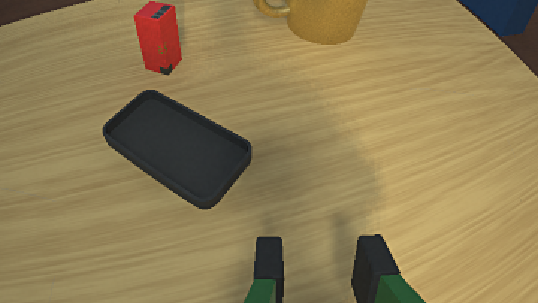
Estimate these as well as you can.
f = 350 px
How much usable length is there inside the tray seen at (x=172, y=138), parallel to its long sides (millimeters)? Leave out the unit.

89

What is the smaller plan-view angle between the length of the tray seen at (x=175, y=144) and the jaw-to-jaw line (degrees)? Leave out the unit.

31

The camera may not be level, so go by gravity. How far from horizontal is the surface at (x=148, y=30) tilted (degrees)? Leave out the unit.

90

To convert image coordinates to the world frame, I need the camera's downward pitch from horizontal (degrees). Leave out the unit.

54

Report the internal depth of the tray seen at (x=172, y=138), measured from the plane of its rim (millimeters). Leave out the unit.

8

